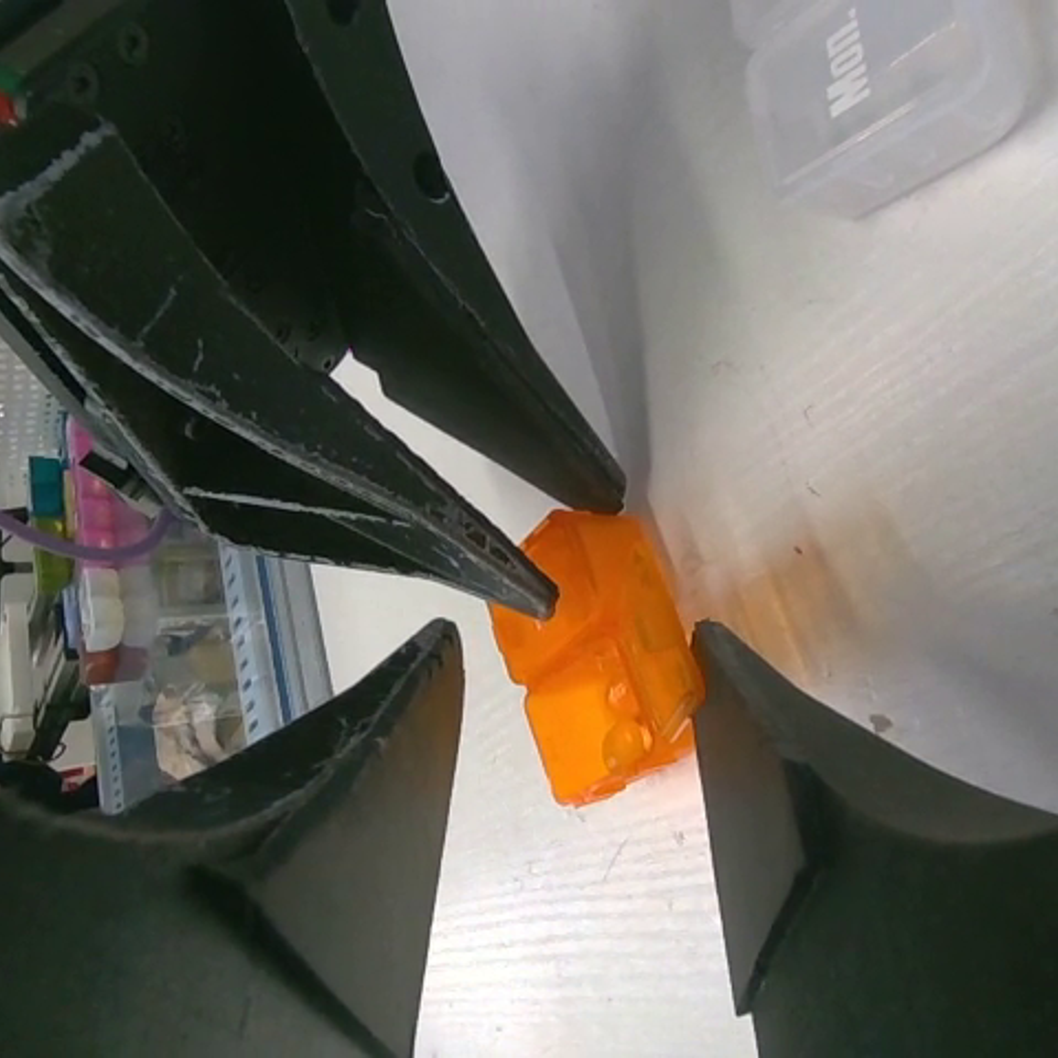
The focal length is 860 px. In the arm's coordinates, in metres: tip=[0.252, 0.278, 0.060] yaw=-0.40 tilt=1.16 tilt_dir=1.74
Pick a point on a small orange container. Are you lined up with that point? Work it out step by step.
Small orange container: at (609, 671)
Where the gripper would land if it went straight down: (744, 622)
Offset right in the picture: about -0.017 m
Offset up in the picture: about -0.011 m
Picture right, in the arm's axes = (cos(yaw), sin(yaw)) = (cos(-0.40), sin(-0.40)) = (0.921, -0.389)
Picture up, in the arm's axes = (-sin(yaw), cos(yaw)) = (0.389, 0.921)
Move = offset right * picture right + offset up * picture up = -0.017 * (0.921, -0.389) + (-0.011) * (0.389, 0.921) = (-0.020, -0.004) m
Goal = tip + move = (0.252, 0.278) + (-0.020, -0.004) = (0.232, 0.274) m
Length of the move = sqrt((-0.020)^2 + (-0.004)^2) = 0.02040 m
Lined up (within 0.02 m)? 0.02040 >= 0.02, so no
